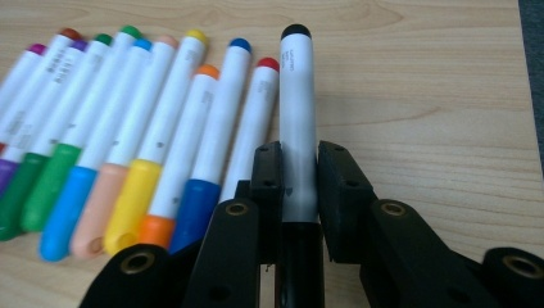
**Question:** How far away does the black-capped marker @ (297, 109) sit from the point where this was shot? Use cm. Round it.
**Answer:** Along the camera's viewing axis, the black-capped marker @ (297, 109) is 10cm out.

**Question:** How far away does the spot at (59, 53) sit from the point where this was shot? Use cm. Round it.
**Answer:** Along the camera's viewing axis, the spot at (59, 53) is 18cm out.

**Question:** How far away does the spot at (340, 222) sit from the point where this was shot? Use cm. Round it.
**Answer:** Along the camera's viewing axis, the spot at (340, 222) is 7cm out.

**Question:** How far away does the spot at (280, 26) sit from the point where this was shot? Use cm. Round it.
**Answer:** Along the camera's viewing axis, the spot at (280, 26) is 18cm out.

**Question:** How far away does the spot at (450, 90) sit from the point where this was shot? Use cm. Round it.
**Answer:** Along the camera's viewing axis, the spot at (450, 90) is 15cm out.

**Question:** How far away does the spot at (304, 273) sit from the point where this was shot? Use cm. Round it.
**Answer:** Along the camera's viewing axis, the spot at (304, 273) is 8cm out.

